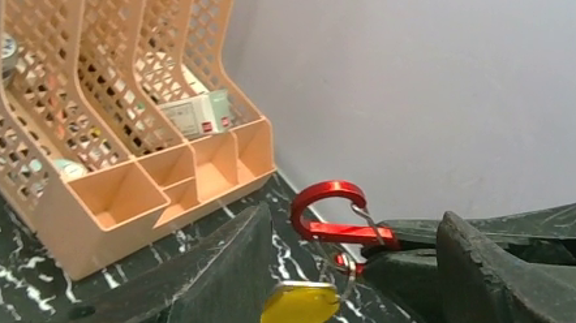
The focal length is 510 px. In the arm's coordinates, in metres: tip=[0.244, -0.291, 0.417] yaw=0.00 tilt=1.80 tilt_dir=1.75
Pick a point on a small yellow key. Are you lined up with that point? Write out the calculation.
Small yellow key: pixel (297, 306)
Going straight down, the gripper lands at: (336, 236)
Gap right in the image ≈ 0.008 m, after correcting for the viewing angle (in raw pixels, the point is left of the landing spot)
Gap up in the image ≈ -0.001 m
Image right, in the arm's axes = (cos(yaw), sin(yaw)) = (cos(0.00), sin(0.00)) = (1.000, 0.000)
Image up, in the arm's axes = (-sin(yaw), cos(yaw)) = (0.000, 1.000)
Move = gap right · image right + gap up · image up = 0.008 · (1.000, 0.000) + (-0.001) · (0.000, 1.000) = (0.008, -0.001) m
Target = tip + move = (0.244, -0.291) + (0.008, -0.001) = (0.252, -0.292) m
Distance to move = √(0.008² + (-0.001)²) = 0.008 m
Lined up (within 0.02 m)? 0.008 < 0.02, so yes
